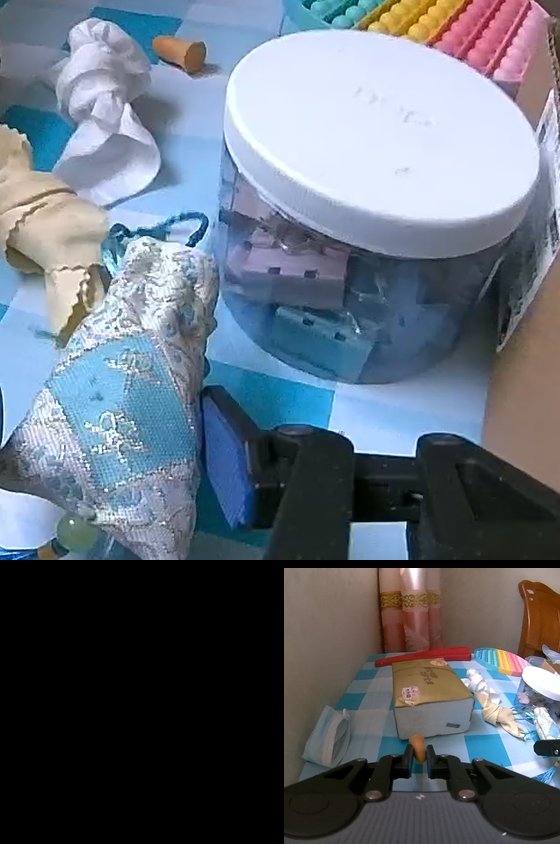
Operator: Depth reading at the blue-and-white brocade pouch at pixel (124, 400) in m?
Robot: 0.136
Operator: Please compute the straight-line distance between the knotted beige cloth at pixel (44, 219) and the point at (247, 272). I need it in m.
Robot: 0.067
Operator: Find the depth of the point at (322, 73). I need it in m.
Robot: 0.199
